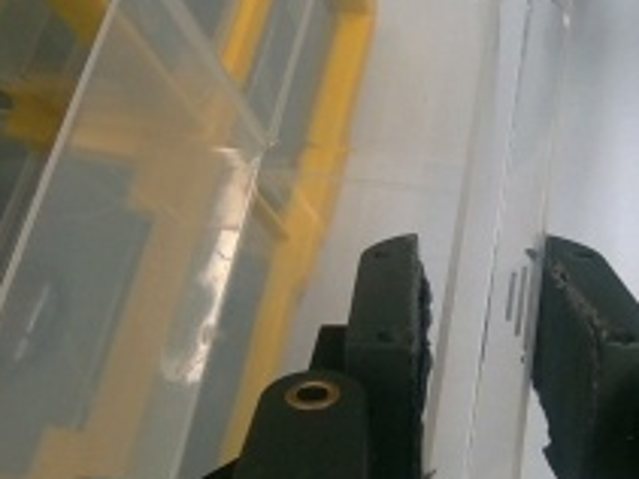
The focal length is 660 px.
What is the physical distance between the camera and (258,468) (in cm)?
6.3

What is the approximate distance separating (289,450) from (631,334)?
4.2cm

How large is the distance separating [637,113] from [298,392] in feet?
0.950

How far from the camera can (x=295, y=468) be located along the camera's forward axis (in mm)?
62

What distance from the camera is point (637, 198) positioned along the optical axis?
0.290m

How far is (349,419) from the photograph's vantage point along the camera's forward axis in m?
0.069

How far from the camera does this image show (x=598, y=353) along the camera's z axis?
7.4cm

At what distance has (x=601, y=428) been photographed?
7.4 centimetres

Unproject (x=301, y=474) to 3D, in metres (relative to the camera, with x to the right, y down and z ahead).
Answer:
(-0.002, 0.022, 0.062)

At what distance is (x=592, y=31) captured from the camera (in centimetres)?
32.4

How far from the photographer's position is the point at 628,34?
319 mm

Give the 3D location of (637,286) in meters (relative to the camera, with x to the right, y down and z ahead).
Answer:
(0.142, 0.021, 0.277)

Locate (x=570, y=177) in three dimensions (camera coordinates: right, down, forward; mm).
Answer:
(120, -30, 301)

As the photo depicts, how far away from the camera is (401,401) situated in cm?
7.9

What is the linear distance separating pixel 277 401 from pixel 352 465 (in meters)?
0.013
